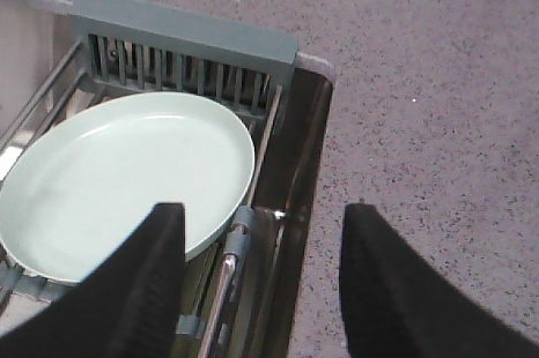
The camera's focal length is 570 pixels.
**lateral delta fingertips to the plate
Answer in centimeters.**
13.1 left

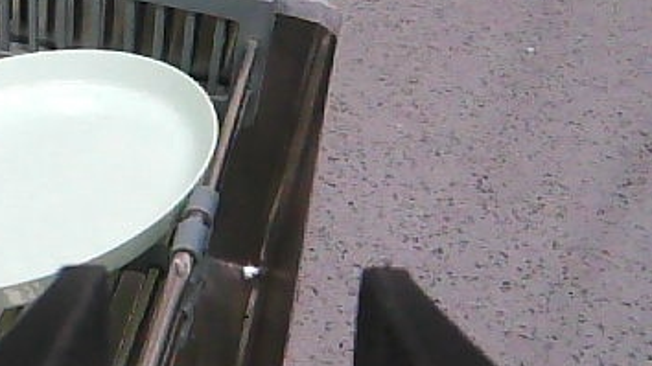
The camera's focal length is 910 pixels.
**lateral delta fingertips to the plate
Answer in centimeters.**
10.1 left

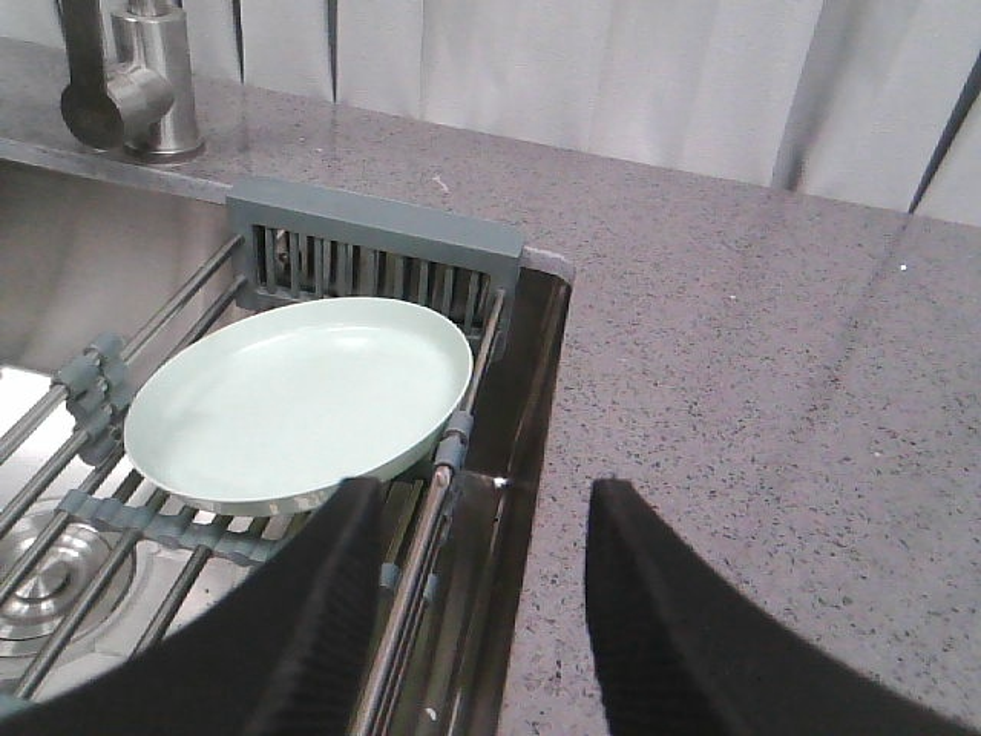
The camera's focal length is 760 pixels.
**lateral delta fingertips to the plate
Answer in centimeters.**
10.1 left

